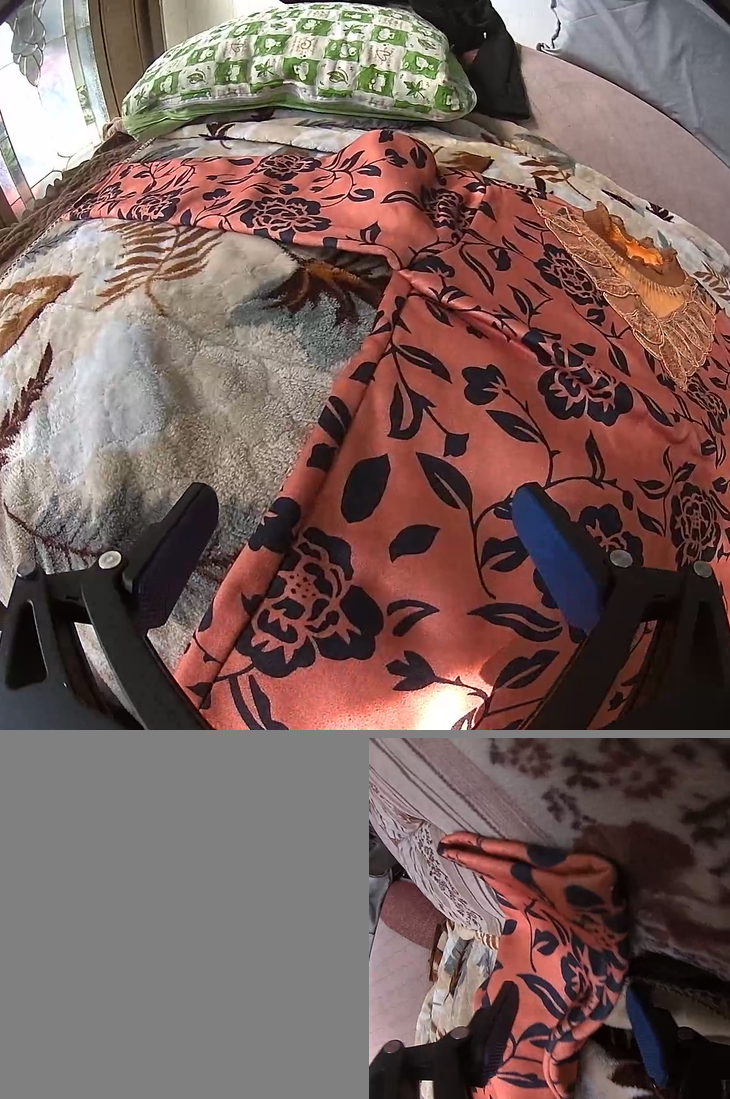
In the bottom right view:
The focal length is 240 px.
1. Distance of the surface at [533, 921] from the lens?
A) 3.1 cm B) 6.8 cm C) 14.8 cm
C
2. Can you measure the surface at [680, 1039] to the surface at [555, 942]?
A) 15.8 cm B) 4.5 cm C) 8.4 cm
C
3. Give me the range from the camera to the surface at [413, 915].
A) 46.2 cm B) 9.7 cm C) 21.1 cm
A
